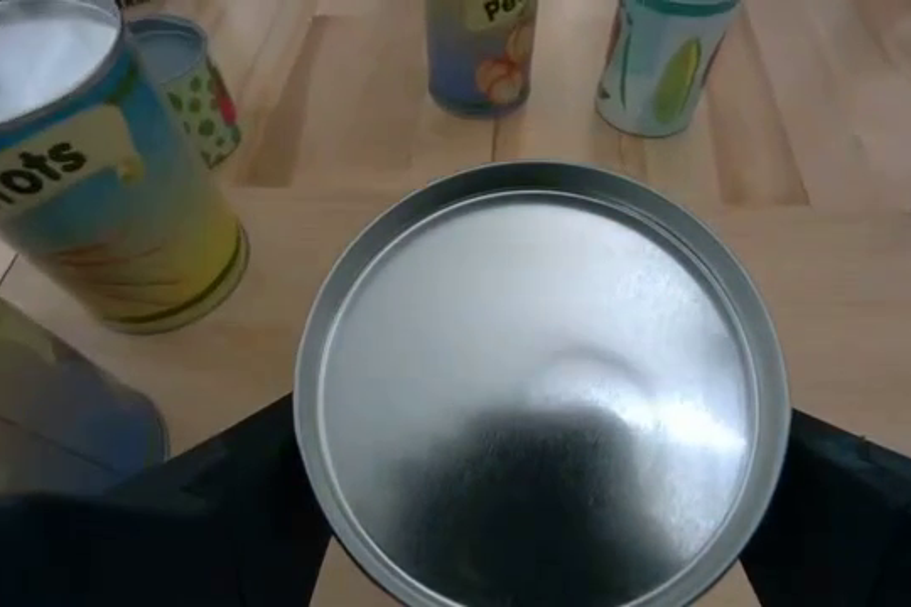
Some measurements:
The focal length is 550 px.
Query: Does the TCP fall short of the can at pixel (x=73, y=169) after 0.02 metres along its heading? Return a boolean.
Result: true
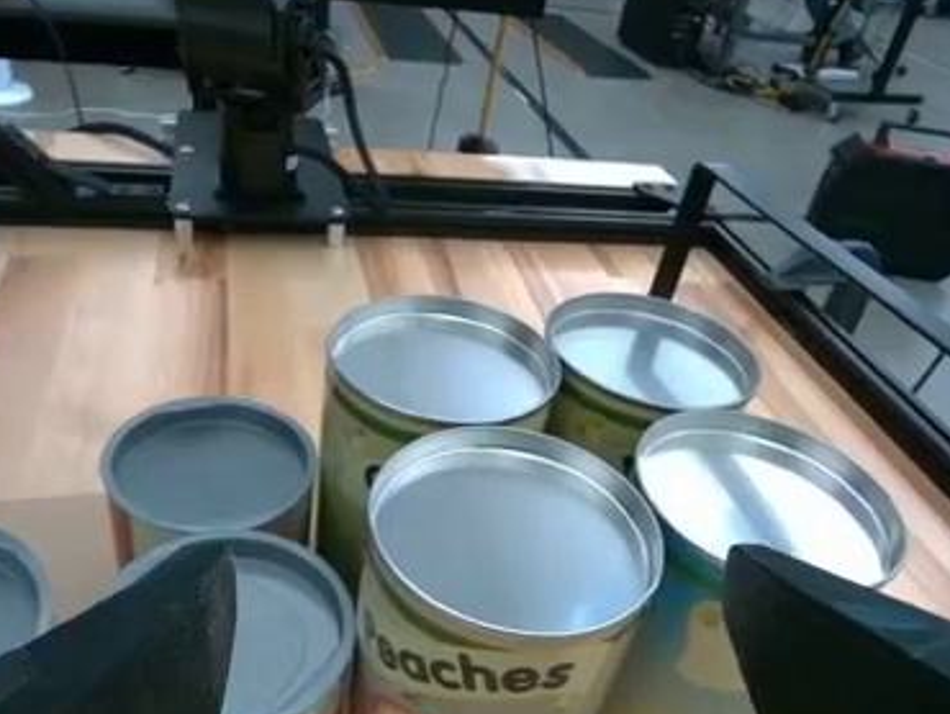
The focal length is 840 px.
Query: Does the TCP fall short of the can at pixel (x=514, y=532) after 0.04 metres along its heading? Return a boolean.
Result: true
